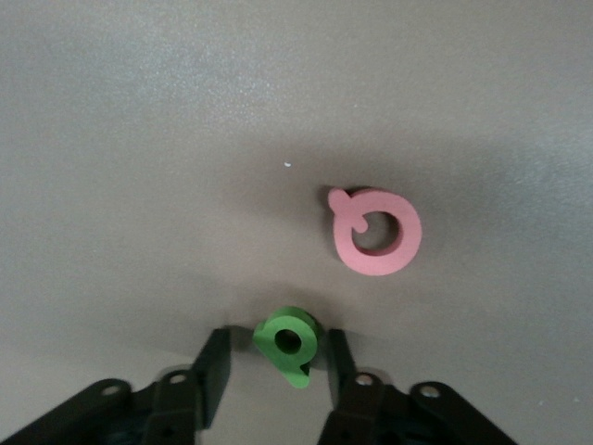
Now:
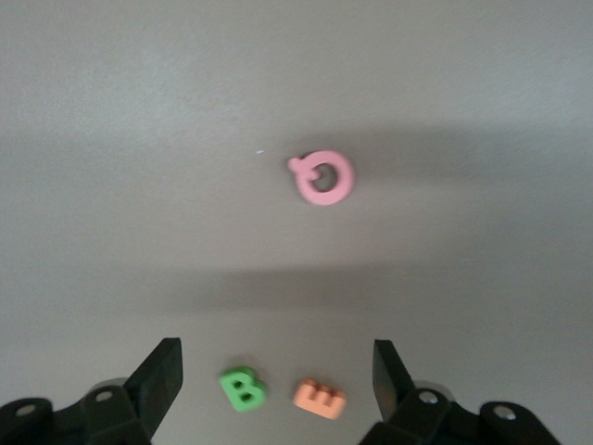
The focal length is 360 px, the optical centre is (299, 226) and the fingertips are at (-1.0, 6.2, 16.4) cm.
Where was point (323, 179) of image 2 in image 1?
[371, 233]
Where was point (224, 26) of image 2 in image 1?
out of view
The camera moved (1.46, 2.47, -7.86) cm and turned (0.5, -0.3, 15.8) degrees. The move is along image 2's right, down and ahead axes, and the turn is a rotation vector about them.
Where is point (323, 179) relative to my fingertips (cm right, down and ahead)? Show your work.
Match in image 1: (371, 233)
Lens distortion: small
Without the rotation = (371, 233) rotated by (-0.5, 0.3, -15.8) degrees = (373, 216)
Disparity in x = 373 − 323 = 50 px
Pixels from centre = 373 − 299 = 74 px
Depth = (focal length × move right − pixels from centre × move ahead) / disparity = (360 × 1.46 − 74 × (-7.86)) / 50 = (525.6 − (-581.64)) / 50 = 1107.24 / 50 = 22.1 cm
Right of the camera = (x − centre x) × depth / focal length = (323 − 299) × 22.1 / 360 = 1.5 cm
Down from the camera = (y − centre y) × depth / focal length = (179 − 226) × 22.1 / 360 = -2.9 cm
Offset = (right, down, depth) − fingertips = (1.5, -2.9, 22.1) − (-1.0, 6.2, 16.4) = (2.5, -9.1, 5.7) cm
Between the fingers? no
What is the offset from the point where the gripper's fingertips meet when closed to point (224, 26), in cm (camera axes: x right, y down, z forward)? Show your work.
Match in image 1: out of view, so can't triangulate
Estimated depth ≈ 20.2 cm
Right of the camera = (x − centre x) × depth / focal length = (224 − 299) × 20.2 / 360 = -4.2 cm
Down from the camera = (y − centre y) × depth / focal length = (26 − 226) × 20.2 / 360 = -11.2 cm
Offset = (right, down, depth) − fingertips = (-4.2, -11.2, 20.2) − (-1.0, 6.2, 16.4) = (-3.2, -17.4, 3.8) cm
Between the fingers? no
